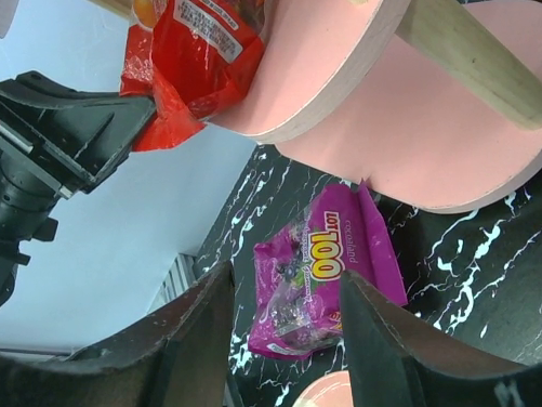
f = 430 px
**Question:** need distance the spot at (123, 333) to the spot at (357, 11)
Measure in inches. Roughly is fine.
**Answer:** It's about 7 in.

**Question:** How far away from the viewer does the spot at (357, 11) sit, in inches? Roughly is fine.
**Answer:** It's roughly 8 in from the lens.

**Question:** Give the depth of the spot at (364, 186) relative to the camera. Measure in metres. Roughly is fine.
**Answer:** It's 0.39 m away.

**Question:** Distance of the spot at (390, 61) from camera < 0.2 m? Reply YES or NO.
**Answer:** NO

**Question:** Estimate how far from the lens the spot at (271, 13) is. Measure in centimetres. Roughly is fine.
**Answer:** About 27 cm.

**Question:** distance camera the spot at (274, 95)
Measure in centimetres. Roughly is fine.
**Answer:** It's about 25 cm away.

